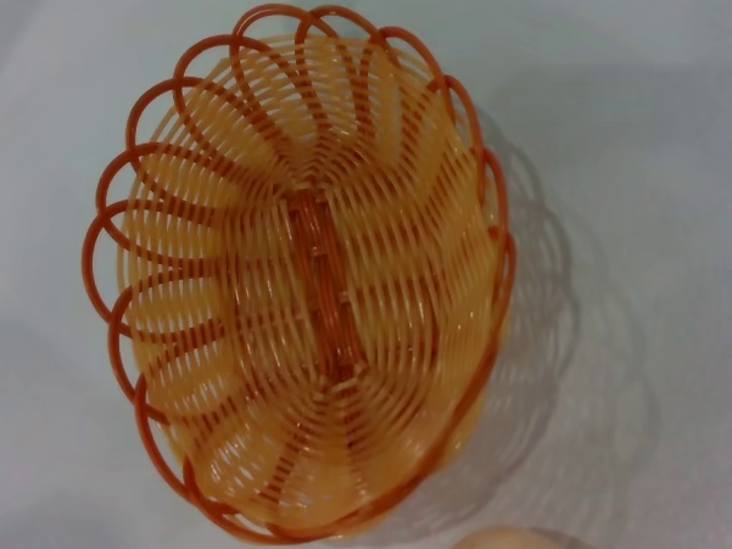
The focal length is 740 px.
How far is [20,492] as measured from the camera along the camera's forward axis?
28.9 centimetres

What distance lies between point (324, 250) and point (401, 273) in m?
0.030

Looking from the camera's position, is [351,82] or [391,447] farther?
[351,82]

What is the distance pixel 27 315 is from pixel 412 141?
18.8cm

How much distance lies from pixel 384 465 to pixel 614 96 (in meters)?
0.170

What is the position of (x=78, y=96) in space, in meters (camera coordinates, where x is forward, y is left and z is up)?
(0.375, 0.145, 0.090)

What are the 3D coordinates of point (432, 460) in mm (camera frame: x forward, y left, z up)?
(199, -18, -50)

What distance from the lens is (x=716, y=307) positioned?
244 millimetres

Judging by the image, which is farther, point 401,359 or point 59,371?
point 59,371

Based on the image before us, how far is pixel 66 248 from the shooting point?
0.335 metres

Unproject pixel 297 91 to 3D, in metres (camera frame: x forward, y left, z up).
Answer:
(0.282, 0.026, 0.070)

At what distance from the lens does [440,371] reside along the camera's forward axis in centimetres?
23.5

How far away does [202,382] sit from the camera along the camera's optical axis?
24.5cm

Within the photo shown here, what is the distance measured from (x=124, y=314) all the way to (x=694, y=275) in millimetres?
190

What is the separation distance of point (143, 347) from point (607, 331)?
15.4 cm

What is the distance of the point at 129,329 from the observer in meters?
0.240

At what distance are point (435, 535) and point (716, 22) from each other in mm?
221

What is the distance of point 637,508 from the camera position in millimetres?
224

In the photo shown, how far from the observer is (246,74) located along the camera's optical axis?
0.285m

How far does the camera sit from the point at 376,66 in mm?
265

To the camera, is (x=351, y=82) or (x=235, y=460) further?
(x=351, y=82)
